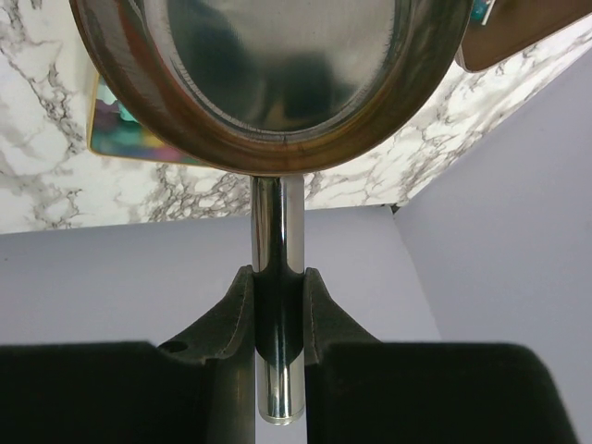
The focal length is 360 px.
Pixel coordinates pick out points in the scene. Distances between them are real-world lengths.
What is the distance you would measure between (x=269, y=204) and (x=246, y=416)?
66 mm

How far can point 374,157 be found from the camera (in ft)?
1.574

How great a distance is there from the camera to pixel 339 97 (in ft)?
0.397

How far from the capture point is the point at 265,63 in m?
0.117

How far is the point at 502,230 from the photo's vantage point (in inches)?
19.82

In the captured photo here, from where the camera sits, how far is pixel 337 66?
4.64 inches

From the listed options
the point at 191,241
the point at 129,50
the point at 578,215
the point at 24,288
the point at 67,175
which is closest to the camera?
the point at 129,50

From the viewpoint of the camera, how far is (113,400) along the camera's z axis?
1.25 inches

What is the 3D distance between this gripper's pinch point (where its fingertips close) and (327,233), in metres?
0.497

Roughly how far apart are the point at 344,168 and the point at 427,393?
46.4 centimetres

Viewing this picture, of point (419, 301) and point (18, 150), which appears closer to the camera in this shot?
point (18, 150)

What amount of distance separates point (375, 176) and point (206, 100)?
43.7 cm

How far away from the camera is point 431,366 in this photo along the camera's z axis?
33 millimetres

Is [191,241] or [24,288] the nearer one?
[24,288]

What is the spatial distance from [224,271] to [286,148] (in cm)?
44.9

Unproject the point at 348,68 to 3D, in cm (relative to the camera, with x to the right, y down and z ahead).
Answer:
(1.6, -5.1, 11.8)

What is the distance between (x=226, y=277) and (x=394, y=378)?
52.5 centimetres

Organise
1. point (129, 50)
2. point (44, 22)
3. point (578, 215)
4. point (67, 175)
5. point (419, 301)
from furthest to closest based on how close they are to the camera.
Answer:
1. point (419, 301)
2. point (578, 215)
3. point (67, 175)
4. point (44, 22)
5. point (129, 50)

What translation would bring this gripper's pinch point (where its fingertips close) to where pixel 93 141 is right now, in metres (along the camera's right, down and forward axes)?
(-0.143, -0.080, 0.113)

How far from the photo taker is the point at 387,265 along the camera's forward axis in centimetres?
65.8

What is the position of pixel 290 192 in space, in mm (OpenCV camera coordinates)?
(-2, -10, 117)

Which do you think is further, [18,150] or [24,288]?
[24,288]

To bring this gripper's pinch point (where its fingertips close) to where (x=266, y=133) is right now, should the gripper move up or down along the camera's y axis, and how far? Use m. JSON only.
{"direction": "up", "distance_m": 0.049}

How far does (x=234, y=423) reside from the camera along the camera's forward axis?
6.2 centimetres

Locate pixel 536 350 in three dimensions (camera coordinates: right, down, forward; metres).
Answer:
(0.309, 0.163, 0.465)

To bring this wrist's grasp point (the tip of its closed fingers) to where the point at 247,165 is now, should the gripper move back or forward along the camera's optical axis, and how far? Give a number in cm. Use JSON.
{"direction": "back", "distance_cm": 3.7}

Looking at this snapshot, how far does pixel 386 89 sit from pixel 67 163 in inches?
12.94
